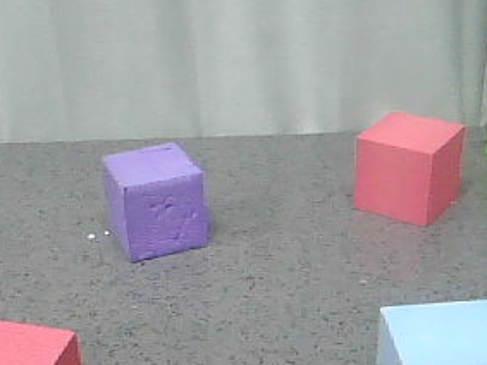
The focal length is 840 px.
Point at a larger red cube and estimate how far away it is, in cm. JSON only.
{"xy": [410, 154], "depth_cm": 60.5}
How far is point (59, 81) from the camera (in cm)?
75.4
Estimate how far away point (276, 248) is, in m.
0.61
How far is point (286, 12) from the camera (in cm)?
72.9
